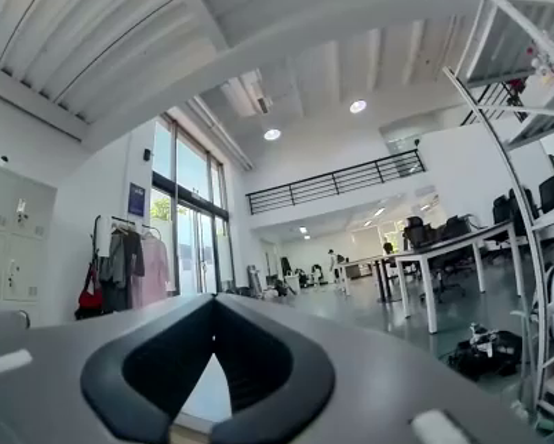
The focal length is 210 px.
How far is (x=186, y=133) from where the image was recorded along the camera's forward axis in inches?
185.41

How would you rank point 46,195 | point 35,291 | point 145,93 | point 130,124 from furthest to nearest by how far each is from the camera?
1. point 130,124
2. point 145,93
3. point 46,195
4. point 35,291

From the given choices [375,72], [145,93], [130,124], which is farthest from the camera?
[375,72]

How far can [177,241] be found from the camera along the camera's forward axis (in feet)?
11.835

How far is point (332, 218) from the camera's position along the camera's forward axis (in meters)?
7.187

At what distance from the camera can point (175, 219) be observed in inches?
143.72

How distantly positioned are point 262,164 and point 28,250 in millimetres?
7018

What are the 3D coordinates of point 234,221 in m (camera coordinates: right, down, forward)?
(-1.228, -0.009, 6.098)

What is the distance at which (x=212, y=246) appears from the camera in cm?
501.1

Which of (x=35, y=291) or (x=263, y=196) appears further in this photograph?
(x=263, y=196)

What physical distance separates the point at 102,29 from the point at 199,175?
168.39 inches

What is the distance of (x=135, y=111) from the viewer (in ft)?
4.690

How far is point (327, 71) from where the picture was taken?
17.453ft

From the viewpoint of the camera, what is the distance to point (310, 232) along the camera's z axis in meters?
7.553

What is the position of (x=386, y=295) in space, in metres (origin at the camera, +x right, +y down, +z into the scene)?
(2.026, 1.351, 3.769)

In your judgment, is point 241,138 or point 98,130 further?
point 241,138

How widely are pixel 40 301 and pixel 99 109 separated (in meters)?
1.949

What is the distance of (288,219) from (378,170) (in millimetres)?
3227

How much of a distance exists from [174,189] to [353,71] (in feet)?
20.510

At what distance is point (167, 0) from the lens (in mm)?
803

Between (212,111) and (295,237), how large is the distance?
513.5 centimetres

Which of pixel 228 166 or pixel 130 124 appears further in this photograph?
pixel 228 166

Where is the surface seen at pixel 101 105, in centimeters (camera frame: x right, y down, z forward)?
(-177.1, -119.9, 142.5)
